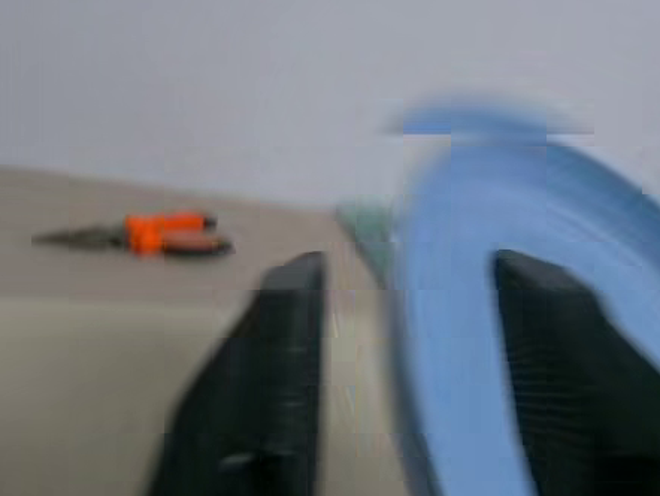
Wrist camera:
how far is it the spot at pixel x=618, y=265 to the spot at pixel x=626, y=280
In cm, please. Just the number. 0.7
Depth of the spot at pixel x=235, y=327 from the viewer in cm? Just the number. 7.9
Measure the straight-line distance from the spot at pixel x=602, y=229 to the spot at pixel x=235, y=327. In cm, please. Just the number. 20.3
Give me the depth of the spot at pixel x=618, y=265. In cm, please. Just the number. 23.5
Need depth of the spot at pixel x=626, y=280 from the camera. In cm, please. Just the number. 23.4
Give me the range from the camera to the spot at pixel x=659, y=250. In cm, please. Just the number. 24.3
How far does the camera sit from the spot at pixel x=518, y=223 in cm? Just the number. 21.5
How far does the spot at pixel x=584, y=215 lie from the point of view of this shot in cm? Just the number. 23.5
